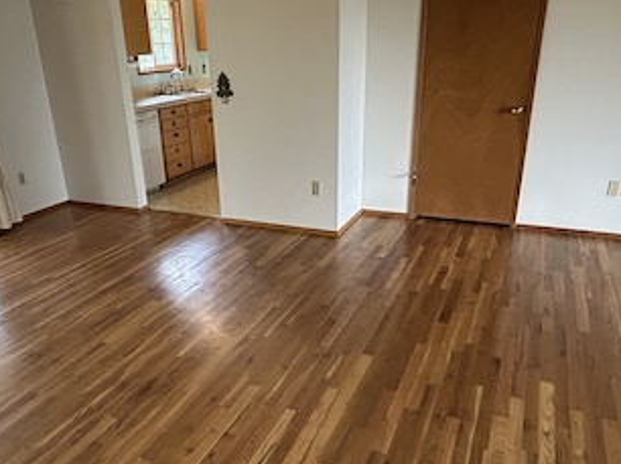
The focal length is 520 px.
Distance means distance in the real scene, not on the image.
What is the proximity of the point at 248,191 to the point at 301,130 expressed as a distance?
0.71 metres

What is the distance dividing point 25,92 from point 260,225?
243cm

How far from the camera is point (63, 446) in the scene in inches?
74.0

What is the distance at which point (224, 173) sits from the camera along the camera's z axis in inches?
169

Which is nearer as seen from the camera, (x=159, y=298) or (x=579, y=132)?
(x=159, y=298)

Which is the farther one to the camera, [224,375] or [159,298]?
[159,298]

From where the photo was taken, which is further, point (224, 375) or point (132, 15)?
point (132, 15)

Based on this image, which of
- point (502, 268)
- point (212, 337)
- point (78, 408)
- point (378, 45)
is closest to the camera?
point (78, 408)

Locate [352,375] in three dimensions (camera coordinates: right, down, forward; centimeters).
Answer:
(18, 66, 233)

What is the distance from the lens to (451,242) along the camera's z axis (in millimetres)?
3925

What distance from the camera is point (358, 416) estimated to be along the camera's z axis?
2.06 metres

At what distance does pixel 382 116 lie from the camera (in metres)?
4.30

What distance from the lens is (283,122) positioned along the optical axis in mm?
3954

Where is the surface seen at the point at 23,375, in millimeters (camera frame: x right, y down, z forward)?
(-1335, 673, 2313)

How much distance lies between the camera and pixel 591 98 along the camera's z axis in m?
3.76

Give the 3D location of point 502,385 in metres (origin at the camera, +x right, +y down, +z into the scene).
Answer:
(0.82, 0.67, 2.25)

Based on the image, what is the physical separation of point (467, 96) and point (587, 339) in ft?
6.85

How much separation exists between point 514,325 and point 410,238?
4.48 feet

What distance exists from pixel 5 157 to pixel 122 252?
160 cm

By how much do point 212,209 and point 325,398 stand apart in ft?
9.63

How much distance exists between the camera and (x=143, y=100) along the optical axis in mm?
5595

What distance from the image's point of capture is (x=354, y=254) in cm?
372

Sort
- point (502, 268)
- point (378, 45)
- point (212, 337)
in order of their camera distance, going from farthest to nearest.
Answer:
1. point (378, 45)
2. point (502, 268)
3. point (212, 337)
